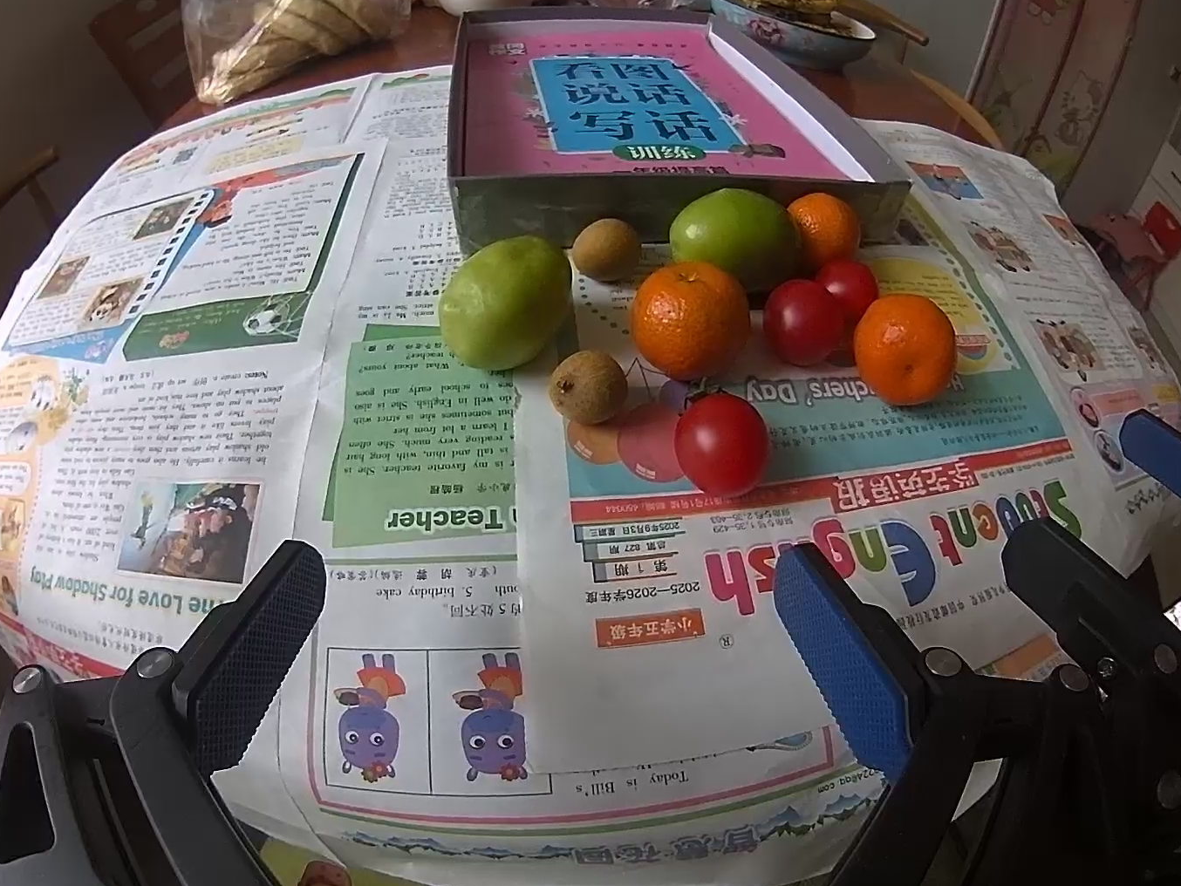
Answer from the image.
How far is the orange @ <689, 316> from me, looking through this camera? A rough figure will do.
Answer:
Around 6 in.
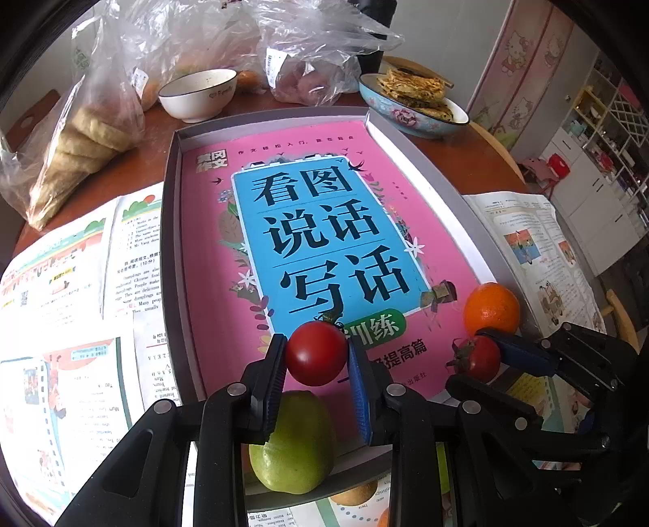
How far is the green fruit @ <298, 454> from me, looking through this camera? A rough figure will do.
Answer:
Around 3 in.
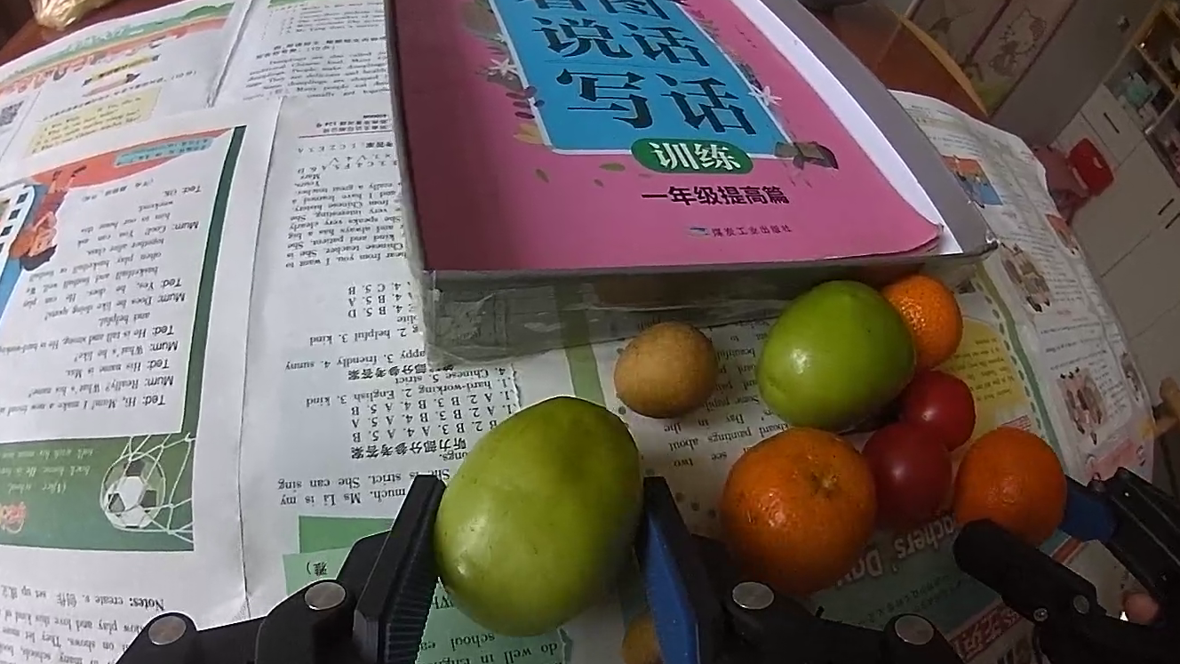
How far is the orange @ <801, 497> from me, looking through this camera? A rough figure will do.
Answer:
Around 4 in.
